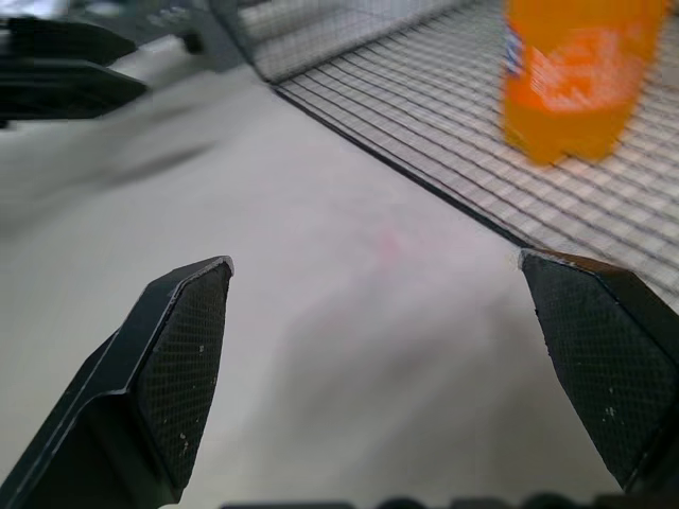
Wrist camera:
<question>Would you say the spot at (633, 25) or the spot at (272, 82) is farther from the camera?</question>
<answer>The spot at (272, 82), by depth.</answer>
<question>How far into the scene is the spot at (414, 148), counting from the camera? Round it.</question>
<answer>About 0.24 m.</answer>
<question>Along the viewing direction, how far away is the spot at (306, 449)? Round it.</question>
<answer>0.13 m.</answer>
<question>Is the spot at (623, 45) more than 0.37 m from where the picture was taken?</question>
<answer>No</answer>
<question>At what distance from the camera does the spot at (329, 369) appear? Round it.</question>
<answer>That's 0.15 m.</answer>
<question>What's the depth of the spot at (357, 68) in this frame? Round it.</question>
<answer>Estimated at 0.33 m.</answer>
